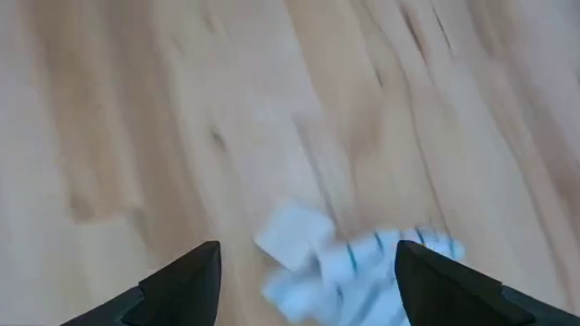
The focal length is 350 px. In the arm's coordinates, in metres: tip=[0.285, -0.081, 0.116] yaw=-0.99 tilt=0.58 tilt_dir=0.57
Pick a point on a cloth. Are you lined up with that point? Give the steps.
Cloth: pixel (338, 289)
Spot straight below the gripper: (288, 265)
Error right in the picture ≈ 0.031 m
Error up in the picture ≈ -0.014 m
Picture right, in the arm's axes = (cos(yaw), sin(yaw)) = (cos(-0.99), sin(-0.99)) = (0.549, -0.836)
Picture up, in the arm's axes = (-sin(yaw), cos(yaw)) = (0.836, 0.549)
Move = error right × picture right + error up × picture up = 0.031 × (0.549, -0.836) + (-0.014) × (0.836, 0.549) = (0.005, -0.034) m
Target = tip + move = (0.285, -0.081) + (0.005, -0.034) = (0.290, -0.115) m
Length of the move = √(0.005² + (-0.034)²) = 0.034 m
Lined up (within 0.02 m)? 0.034 ≥ 0.02, so no
